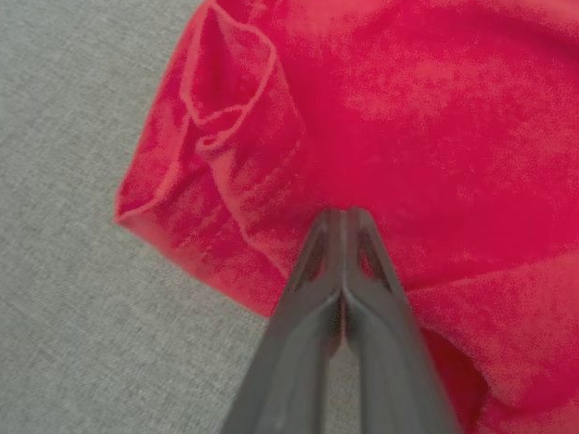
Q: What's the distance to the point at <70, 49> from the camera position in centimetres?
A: 19.8 centimeters
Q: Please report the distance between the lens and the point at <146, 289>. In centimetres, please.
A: 15.4 centimeters
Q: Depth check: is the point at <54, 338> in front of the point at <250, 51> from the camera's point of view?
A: no
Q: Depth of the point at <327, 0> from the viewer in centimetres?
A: 11.6 centimeters
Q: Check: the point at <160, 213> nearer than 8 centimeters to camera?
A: no
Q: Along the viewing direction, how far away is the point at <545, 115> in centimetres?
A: 10.2 centimeters
